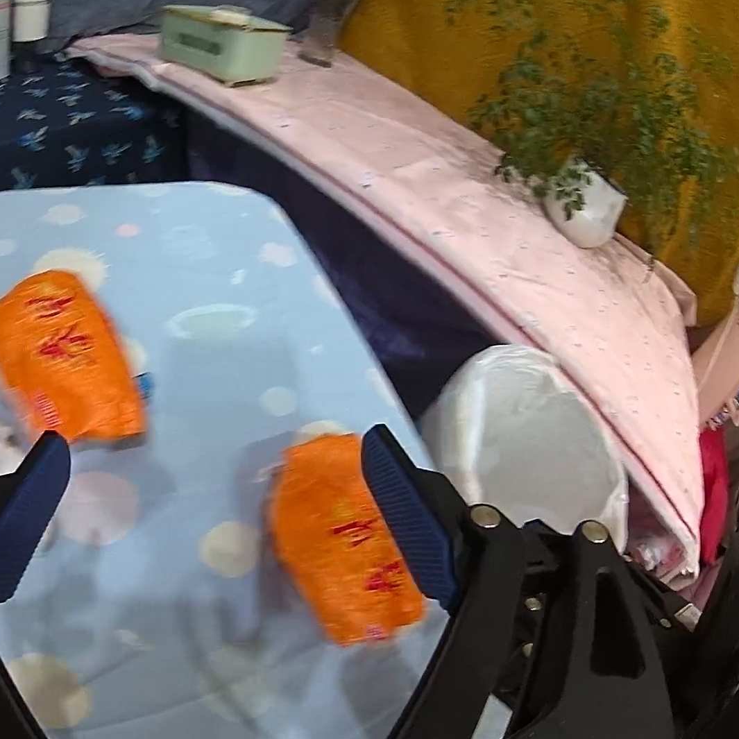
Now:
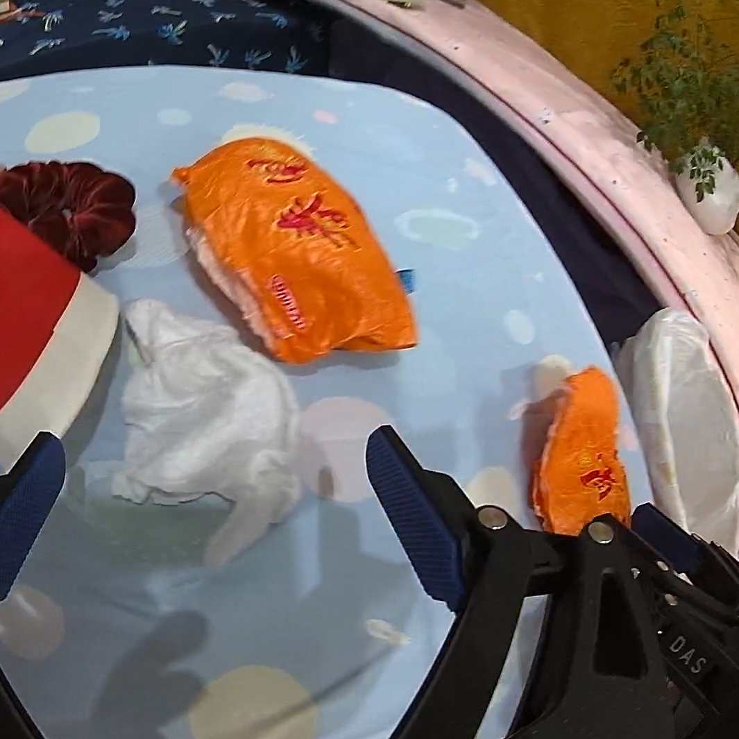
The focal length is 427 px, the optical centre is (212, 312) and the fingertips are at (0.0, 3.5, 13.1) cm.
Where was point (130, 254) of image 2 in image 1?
out of view
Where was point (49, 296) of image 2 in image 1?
out of view
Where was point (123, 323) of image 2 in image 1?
out of view
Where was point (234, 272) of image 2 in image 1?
[11, 389]
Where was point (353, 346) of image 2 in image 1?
[90, 437]
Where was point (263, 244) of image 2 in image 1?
[28, 368]
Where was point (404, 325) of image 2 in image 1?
[130, 419]
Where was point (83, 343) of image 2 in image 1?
out of view
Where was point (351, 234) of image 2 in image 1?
[92, 353]
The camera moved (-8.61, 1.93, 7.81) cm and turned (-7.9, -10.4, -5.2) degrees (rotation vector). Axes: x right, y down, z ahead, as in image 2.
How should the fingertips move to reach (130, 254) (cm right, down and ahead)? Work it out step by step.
Same point in image 1: out of view, so can't triangulate
Estimated depth ≈ 20.4 cm
Right of the camera ≈ -4.0 cm
Down from the camera ≈ -2.9 cm
From the fingertips = (right, down, depth) - fingertips = (-4.0, -2.9, 20.4) - (0.0, 3.5, 13.1) = (-4.0, -6.4, 7.3) cm
Between the fingers? no
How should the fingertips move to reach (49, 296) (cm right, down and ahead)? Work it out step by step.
Same point in image 1: out of view, so can't triangulate
Estimated depth ≈ 13.7 cm
Right of the camera ≈ -5.5 cm
Down from the camera ≈ -0.5 cm
From the fingertips = (right, down, depth) - fingertips = (-5.5, -0.5, 13.7) - (0.0, 3.5, 13.1) = (-5.5, -4.0, 0.6) cm
Between the fingers? no
